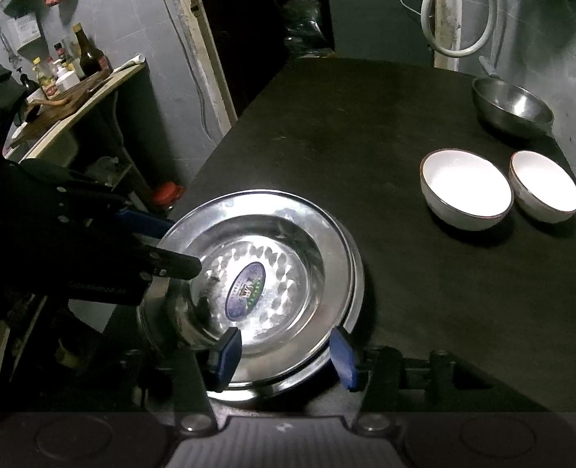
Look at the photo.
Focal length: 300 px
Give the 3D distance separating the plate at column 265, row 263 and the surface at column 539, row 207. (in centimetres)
25 centimetres
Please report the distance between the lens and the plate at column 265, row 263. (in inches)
8 inches
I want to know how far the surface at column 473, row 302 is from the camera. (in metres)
0.20 metres
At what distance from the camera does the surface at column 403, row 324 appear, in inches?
8 inches
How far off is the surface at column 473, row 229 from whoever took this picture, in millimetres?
215 millimetres
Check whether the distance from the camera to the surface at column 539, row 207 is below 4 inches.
No
